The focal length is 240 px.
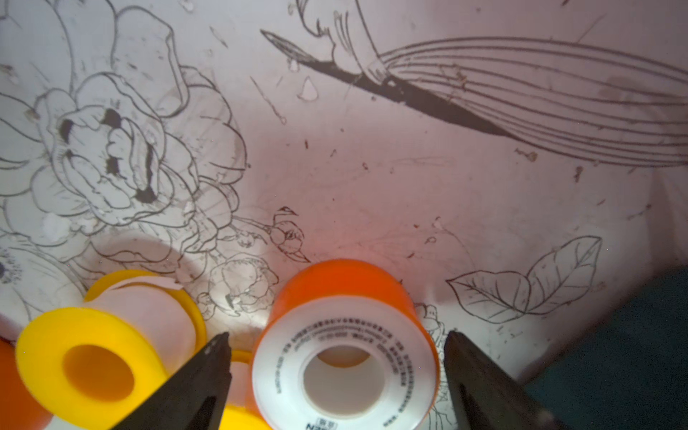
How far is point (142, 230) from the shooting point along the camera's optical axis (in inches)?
4.10

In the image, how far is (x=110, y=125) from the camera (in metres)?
0.094

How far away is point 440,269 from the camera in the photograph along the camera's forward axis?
10.8 cm

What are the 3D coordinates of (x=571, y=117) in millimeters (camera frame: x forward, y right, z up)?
(92, 89, 33)

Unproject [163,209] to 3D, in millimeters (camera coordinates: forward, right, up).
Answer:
(102, -74, 1)

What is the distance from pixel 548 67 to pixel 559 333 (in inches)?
4.38

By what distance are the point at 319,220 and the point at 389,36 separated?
0.226 ft

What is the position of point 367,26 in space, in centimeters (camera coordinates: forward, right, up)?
(8.5, 1.1, 6.1)

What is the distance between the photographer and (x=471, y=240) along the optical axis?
0.343 feet

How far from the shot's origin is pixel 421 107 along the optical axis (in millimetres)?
91

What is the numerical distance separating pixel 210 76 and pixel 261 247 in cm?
6.5

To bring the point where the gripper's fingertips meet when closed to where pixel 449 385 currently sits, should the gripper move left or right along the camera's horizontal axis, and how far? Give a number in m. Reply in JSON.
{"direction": "right", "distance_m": 0.045}

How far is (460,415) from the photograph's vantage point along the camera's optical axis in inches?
3.55

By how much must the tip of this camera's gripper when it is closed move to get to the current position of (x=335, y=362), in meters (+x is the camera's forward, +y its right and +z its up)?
(0.020, -0.002, -0.017)

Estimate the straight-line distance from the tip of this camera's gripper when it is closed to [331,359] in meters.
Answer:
0.025

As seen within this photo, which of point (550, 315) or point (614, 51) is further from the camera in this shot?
point (550, 315)

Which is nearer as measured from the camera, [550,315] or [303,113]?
[303,113]

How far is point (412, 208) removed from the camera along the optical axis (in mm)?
101

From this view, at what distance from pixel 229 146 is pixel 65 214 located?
78 millimetres

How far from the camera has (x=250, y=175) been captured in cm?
9.8

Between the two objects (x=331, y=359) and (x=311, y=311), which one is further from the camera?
(x=331, y=359)

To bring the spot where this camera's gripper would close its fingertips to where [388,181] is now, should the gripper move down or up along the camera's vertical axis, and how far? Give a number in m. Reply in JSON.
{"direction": "up", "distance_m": 0.062}

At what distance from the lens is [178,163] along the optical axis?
0.319ft

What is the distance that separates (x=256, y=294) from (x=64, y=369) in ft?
0.242

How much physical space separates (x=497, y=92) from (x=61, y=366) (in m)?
0.192
